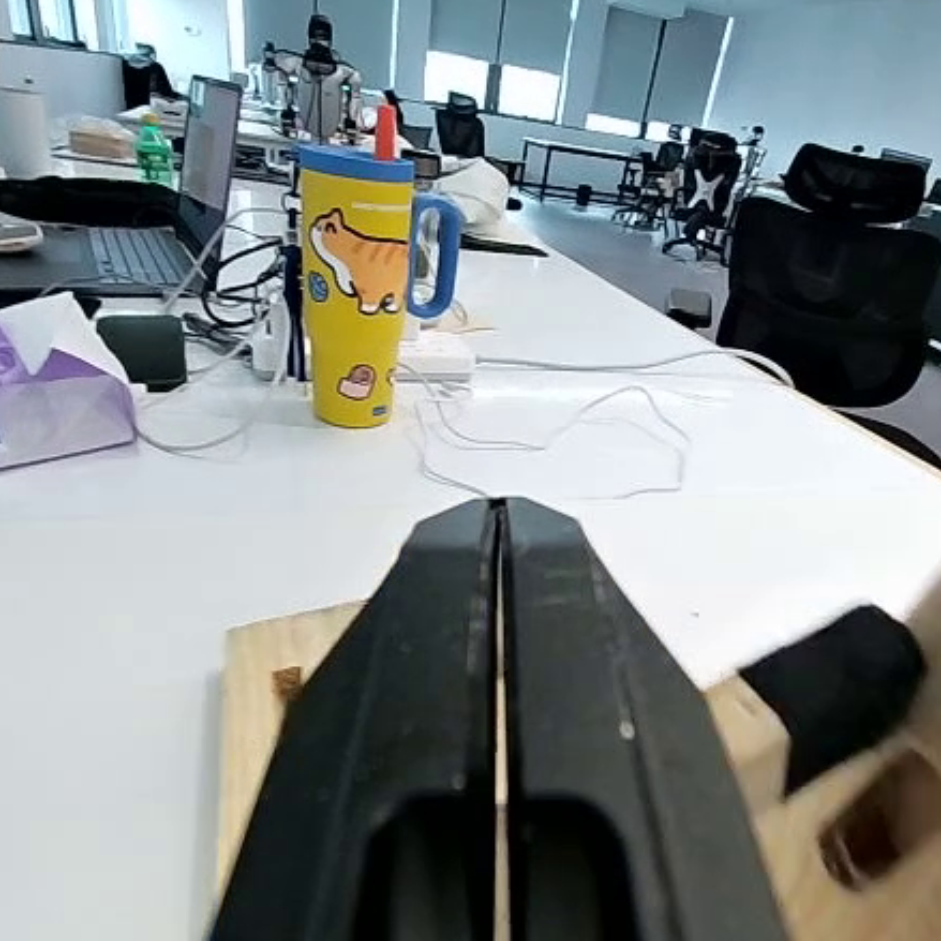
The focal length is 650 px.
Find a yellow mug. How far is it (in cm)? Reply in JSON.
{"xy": [359, 206], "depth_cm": 46.6}
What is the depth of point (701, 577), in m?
0.425
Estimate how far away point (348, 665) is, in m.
0.067
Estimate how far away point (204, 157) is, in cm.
88.1
